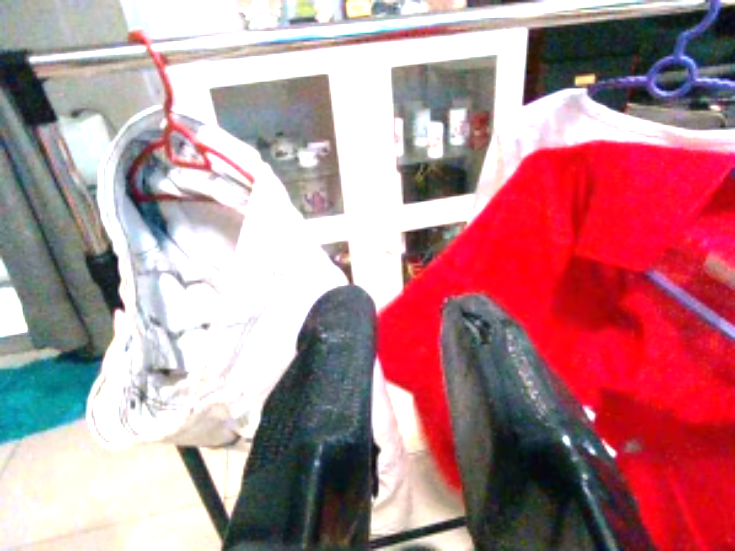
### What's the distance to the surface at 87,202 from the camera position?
0.410 m.

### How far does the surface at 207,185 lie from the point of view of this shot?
0.421 m.

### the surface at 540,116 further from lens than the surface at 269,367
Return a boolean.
True

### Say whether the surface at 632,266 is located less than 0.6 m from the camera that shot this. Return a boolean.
True

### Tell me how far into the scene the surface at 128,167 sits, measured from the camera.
0.464 m.

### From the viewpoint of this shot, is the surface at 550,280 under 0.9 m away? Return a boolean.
True

